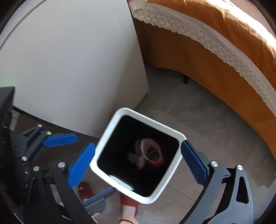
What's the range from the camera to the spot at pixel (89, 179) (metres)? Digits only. 0.506
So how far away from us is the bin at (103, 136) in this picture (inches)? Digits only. 10.8
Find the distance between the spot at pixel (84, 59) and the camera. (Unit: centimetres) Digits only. 17.9
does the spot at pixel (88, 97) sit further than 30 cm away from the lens Nope
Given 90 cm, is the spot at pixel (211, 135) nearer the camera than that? Yep
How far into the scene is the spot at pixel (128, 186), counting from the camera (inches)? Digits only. 9.5
